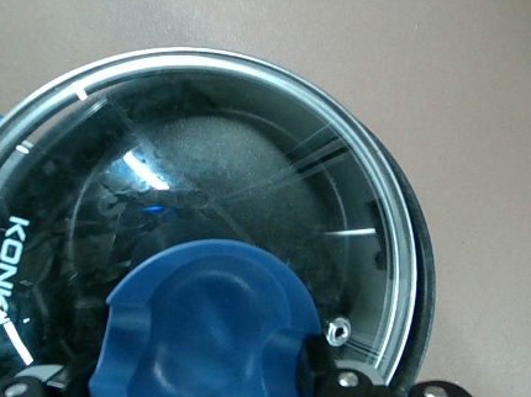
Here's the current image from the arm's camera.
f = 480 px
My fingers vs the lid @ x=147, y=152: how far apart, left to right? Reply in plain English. The left/right gap between the gripper fingers and the lid @ x=147, y=152 measures 2.7 centimetres left.
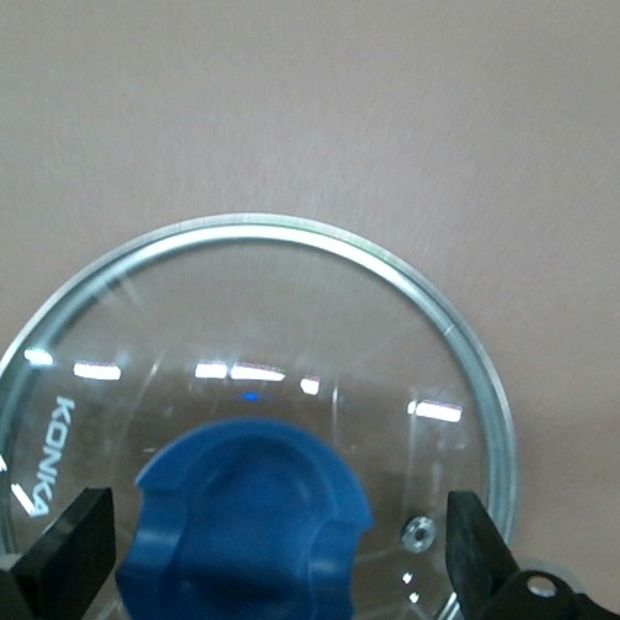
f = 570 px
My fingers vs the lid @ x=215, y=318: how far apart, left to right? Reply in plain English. The left/right gap between the gripper fingers and the lid @ x=215, y=318 measures 2.3 centimetres left.
